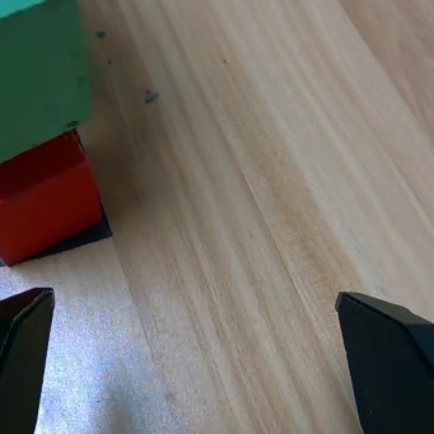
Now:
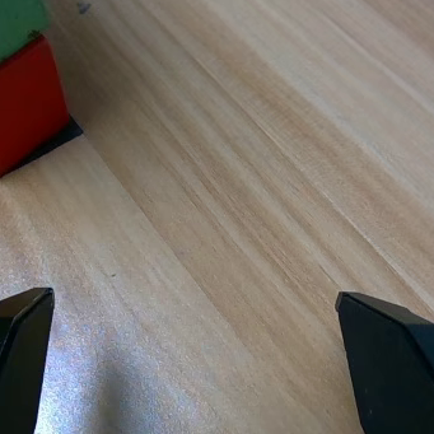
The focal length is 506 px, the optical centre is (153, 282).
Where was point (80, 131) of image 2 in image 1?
[109, 234]
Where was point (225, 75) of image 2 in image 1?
[271, 207]
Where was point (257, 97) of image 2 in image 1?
[297, 240]
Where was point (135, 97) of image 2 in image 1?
[173, 209]
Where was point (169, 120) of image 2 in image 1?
[201, 243]
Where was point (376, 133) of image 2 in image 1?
hidden
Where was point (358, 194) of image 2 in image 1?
hidden
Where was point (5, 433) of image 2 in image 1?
on the gripper
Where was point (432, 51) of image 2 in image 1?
out of view
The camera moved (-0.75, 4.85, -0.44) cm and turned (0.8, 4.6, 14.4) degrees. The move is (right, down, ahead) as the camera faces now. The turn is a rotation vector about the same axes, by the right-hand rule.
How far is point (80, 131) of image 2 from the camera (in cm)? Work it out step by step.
Same point in image 1: (109, 234)
Lens distortion: small
Without the rotation = (109, 234) rotated by (-0.8, -4.6, -14.4) degrees = (58, 258)
Shift in y = 258 − 131 = 127 px
Pixels from centre = 258 − 282 = -24 px
Depth = (focal length × move down − pixels from centre × move ahead) / shift = (506 × 4.85 − (-24) × (-0.44)) / 127 = (2454.1 − 10.56) / 127 = 2443.54 / 127 = 19.2 cm
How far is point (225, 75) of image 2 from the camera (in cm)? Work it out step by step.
Same point in image 1: (271, 207)
Lens distortion: small
Without the rotation = (271, 207) rotated by (-0.8, -4.6, -14.4) degrees = (208, 194)
Shift in y = 194 − 75 = 119 px
Pixels from centre = 194 − 282 = -88 px
Depth = (focal length × move down − pixels from centre × move ahead) / shift = (506 × 4.85 − (-88) × (-0.44)) / 119 = (2454.1 − 38.72) / 119 = 2415.38 / 119 = 20.3 cm
